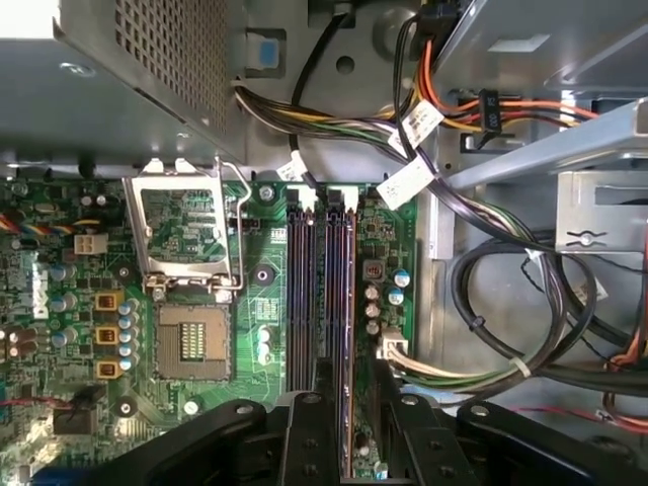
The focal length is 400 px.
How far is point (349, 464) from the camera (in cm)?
20.5
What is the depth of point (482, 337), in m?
0.206
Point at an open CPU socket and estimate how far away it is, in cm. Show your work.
Pixel: (187, 344)
Edges: (193, 306), (193, 379)
Size in pixels = 379 - 306 = 73 px
Physical size ≈ 4.0 cm
Distance = focal length × physical size / size in pixels = 400 × 4.0 / 73 = 21.9 cm
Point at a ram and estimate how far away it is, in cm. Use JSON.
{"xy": [348, 323], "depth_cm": 20.1}
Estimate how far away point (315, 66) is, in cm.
21.7
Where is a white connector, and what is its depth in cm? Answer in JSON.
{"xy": [397, 348], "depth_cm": 19.2}
